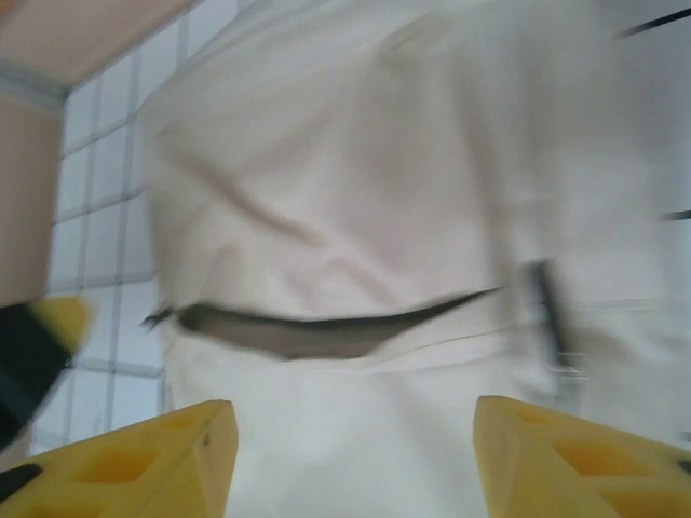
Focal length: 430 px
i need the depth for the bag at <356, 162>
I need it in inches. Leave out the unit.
9.2
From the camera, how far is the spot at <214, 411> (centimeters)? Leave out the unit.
8.3
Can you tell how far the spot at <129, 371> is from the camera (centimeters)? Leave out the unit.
45.4
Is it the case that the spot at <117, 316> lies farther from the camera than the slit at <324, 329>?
yes
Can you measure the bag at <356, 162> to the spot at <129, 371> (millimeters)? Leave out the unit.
367
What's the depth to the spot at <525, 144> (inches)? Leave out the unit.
8.4
